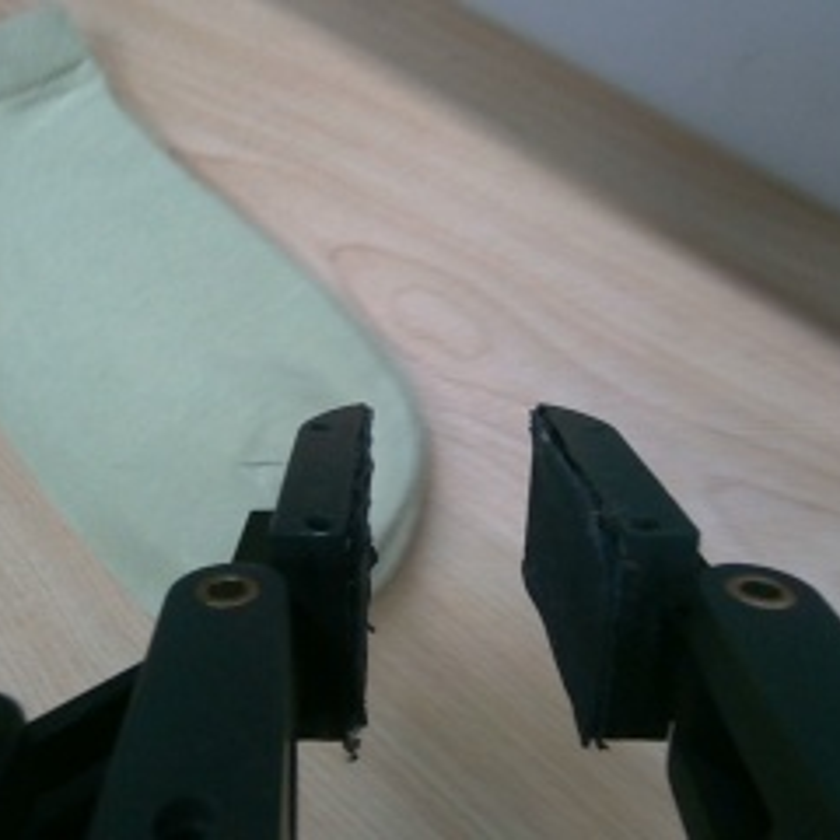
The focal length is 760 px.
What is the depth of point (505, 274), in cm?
17.1
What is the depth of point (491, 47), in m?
0.190
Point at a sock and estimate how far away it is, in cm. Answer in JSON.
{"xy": [148, 344], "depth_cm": 18.2}
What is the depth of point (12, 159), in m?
0.210
